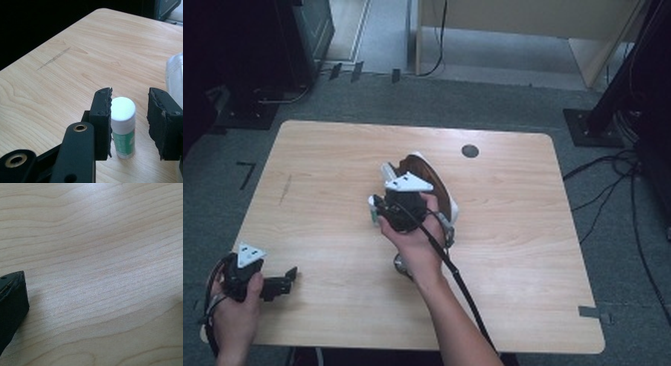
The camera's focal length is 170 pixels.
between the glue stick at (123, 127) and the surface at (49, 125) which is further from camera the surface at (49, 125)
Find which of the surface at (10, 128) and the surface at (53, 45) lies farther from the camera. the surface at (53, 45)
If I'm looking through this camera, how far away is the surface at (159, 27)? approximately 378 mm
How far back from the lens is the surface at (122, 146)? approximately 174 mm
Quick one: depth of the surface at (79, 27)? approximately 448 mm
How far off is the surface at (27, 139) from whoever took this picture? approximately 256 mm
